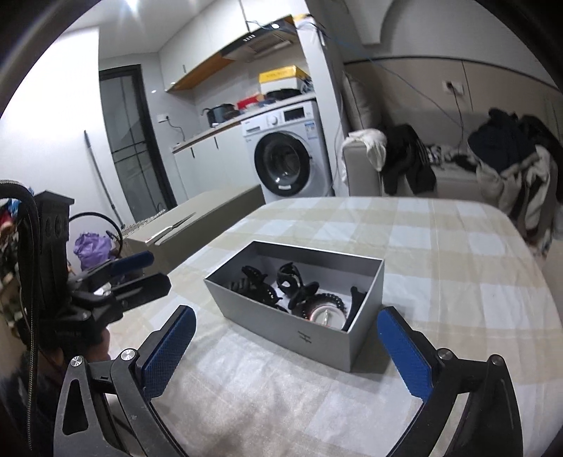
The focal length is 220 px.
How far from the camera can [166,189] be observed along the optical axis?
2.156m

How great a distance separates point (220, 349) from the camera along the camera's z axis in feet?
0.740

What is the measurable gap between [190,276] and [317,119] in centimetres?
125.4

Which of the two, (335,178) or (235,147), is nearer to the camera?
(335,178)

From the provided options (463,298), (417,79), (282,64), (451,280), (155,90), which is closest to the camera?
(463,298)

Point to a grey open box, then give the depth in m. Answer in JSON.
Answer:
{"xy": [282, 334], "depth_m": 0.197}

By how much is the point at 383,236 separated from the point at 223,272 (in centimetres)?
27.3

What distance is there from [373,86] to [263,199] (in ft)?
4.720

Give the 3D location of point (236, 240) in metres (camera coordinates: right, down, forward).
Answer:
(-0.117, -0.007, 0.484)

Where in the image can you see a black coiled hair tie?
(329,299)

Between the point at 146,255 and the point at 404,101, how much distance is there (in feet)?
6.116

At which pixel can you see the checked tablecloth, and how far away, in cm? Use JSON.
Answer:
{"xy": [440, 246], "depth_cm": 29.2}

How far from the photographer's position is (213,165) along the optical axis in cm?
191.8

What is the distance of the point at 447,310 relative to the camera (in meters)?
0.192

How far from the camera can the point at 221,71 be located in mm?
1791

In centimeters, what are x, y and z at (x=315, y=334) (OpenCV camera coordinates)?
(2.2, 7.3, 16.2)

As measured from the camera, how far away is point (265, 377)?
186mm

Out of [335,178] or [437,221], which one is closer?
[437,221]

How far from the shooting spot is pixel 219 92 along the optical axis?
196.2cm

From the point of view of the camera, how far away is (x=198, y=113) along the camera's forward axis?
2.225 m
